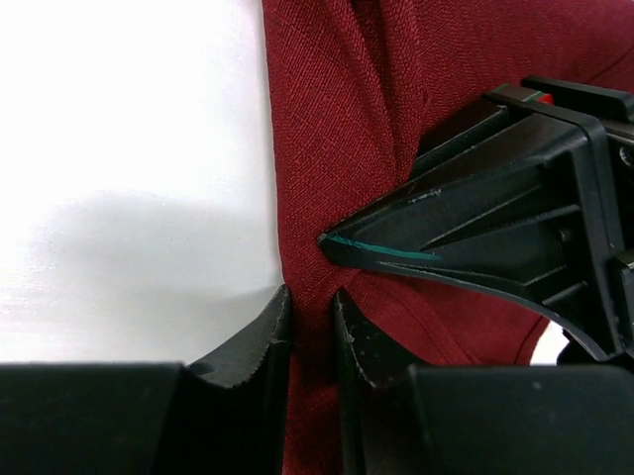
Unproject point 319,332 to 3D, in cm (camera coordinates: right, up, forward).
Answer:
(0.2, -3.7, 15.0)

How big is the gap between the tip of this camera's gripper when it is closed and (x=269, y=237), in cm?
2.7

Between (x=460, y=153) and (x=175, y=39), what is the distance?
93 mm

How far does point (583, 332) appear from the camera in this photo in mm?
141

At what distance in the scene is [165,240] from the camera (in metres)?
0.124

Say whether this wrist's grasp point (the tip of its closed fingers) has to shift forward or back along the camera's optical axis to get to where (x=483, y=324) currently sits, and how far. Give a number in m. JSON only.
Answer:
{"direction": "forward", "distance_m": 0.078}

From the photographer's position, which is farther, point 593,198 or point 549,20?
point 549,20

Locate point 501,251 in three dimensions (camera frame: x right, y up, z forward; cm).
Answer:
(6.4, -0.5, 13.2)

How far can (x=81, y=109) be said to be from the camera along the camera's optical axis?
10.3 centimetres

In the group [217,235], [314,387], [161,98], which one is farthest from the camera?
[314,387]

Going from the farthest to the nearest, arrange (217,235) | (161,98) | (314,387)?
(314,387)
(217,235)
(161,98)

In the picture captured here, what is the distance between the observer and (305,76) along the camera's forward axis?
12.5 cm

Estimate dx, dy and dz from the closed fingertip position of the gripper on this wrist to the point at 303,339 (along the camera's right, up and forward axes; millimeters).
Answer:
(-3, -18, 0)

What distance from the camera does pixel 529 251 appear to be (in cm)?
13.3

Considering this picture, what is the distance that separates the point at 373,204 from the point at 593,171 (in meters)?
0.064

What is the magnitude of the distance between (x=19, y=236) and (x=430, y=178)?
12.1 cm

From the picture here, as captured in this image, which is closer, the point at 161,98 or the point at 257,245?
the point at 161,98

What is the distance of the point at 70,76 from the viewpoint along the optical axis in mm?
99

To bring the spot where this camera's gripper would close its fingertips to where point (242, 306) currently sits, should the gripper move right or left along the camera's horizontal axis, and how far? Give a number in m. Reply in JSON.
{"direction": "left", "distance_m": 0.026}

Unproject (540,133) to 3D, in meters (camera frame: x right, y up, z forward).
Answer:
(0.065, 0.030, 0.110)

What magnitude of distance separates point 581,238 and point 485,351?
13.7 centimetres

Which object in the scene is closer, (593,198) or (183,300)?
(593,198)

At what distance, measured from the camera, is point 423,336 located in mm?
194

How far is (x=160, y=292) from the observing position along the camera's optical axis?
12.8cm

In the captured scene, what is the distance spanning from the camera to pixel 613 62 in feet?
0.649

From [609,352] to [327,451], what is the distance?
116mm

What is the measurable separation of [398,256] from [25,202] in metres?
0.109
